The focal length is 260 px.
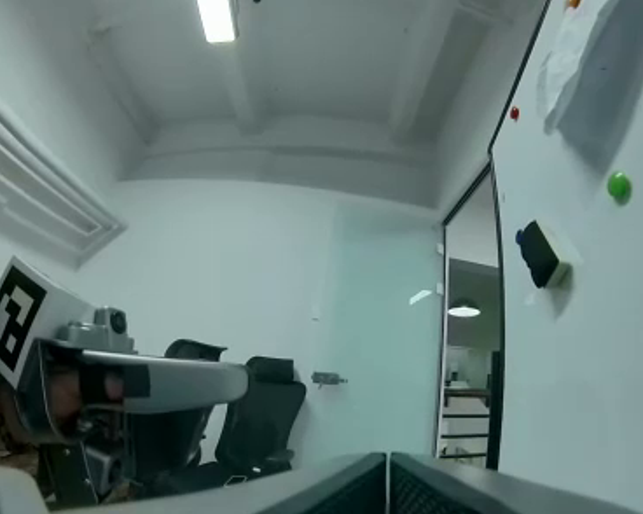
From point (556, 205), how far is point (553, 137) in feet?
0.34

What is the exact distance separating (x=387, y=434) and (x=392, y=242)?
48.66 inches

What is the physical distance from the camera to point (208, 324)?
5.466 feet

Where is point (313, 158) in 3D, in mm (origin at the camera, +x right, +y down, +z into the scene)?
(-75, -751, 2073)

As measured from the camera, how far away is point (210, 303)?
1.71 m

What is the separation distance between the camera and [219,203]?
1.99 meters

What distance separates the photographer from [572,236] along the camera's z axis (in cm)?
23.0

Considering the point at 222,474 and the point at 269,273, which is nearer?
the point at 222,474

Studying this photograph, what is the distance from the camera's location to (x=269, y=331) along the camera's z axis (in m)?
1.60

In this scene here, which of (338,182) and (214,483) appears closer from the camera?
(214,483)

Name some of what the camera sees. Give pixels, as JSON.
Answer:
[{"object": "eraser", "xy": [537, 252]}]

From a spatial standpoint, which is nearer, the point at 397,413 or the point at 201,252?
the point at 397,413

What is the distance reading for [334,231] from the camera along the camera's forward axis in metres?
1.80

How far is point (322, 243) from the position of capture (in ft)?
5.83

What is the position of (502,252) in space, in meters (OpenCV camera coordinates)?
(0.346, -0.024, 0.444)

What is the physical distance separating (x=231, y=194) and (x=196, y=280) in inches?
25.91

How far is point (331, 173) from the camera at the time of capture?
199.7 cm

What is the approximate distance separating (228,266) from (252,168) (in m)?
0.79
